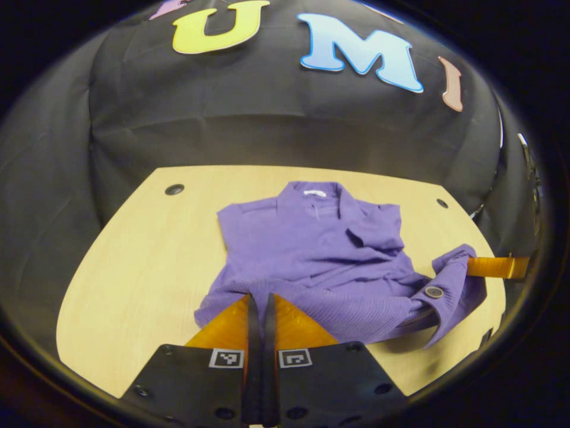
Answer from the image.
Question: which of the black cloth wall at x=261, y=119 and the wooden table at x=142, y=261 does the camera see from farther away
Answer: The black cloth wall.

